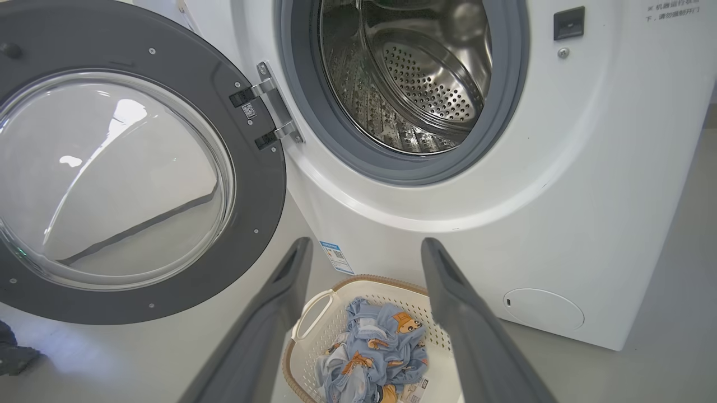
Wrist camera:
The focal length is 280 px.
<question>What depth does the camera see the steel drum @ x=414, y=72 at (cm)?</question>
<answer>59.5 centimeters</answer>
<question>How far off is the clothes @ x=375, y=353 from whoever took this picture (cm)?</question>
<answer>40.7 centimeters</answer>
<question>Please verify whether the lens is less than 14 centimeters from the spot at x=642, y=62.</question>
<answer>No</answer>
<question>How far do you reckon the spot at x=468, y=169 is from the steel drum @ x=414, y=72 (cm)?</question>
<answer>35.3 centimeters</answer>
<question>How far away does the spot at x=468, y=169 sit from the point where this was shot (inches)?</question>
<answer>13.3 inches</answer>
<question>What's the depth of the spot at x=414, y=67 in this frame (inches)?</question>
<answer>23.1 inches</answer>
